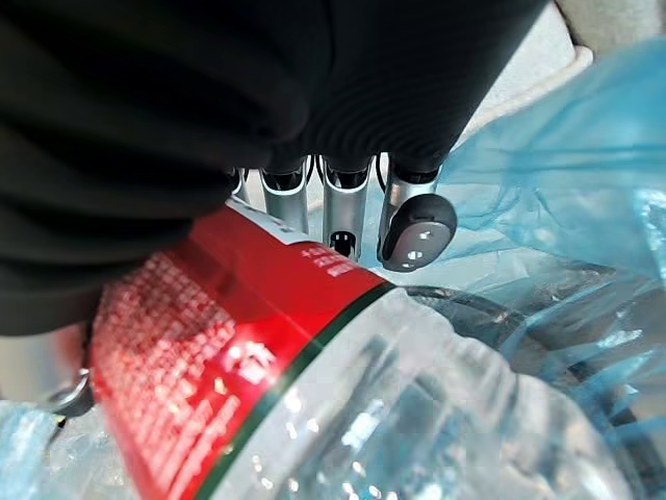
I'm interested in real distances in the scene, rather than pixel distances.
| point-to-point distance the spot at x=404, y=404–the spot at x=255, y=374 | 0.030 m |
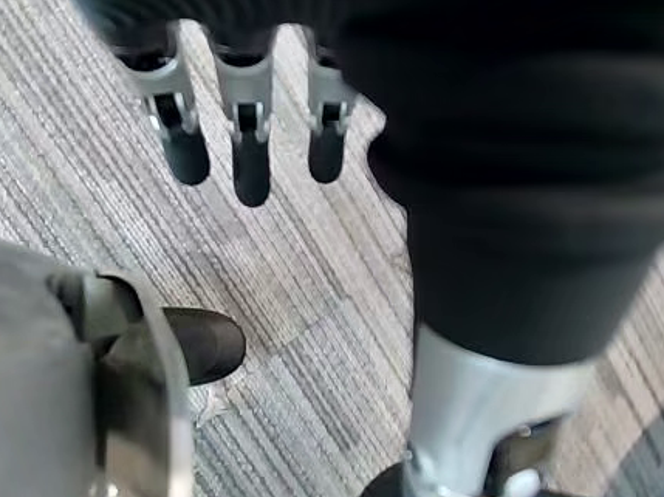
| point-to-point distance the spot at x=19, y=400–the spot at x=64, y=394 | 0.010 m |
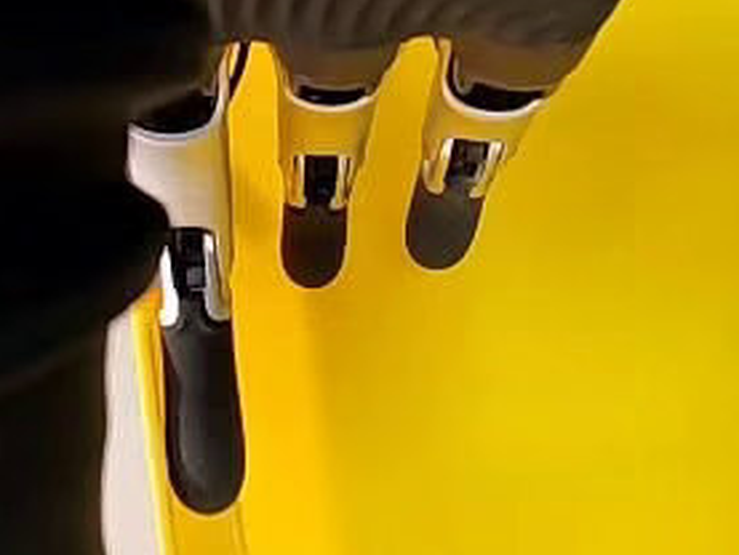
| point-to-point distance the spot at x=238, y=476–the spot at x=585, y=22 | 0.105 m |
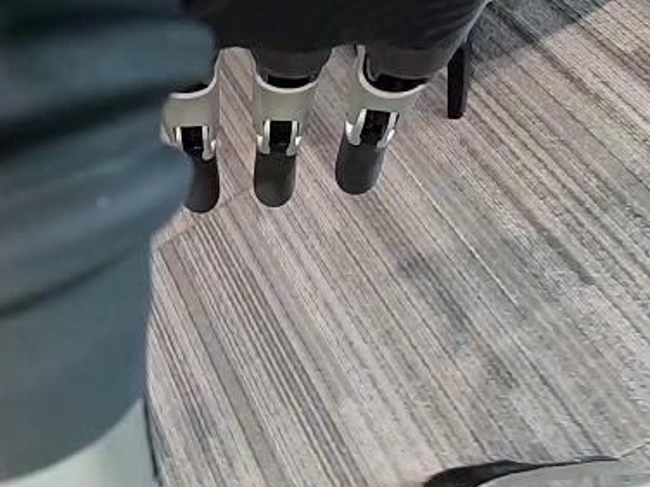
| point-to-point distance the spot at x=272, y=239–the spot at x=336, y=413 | 0.227 m |
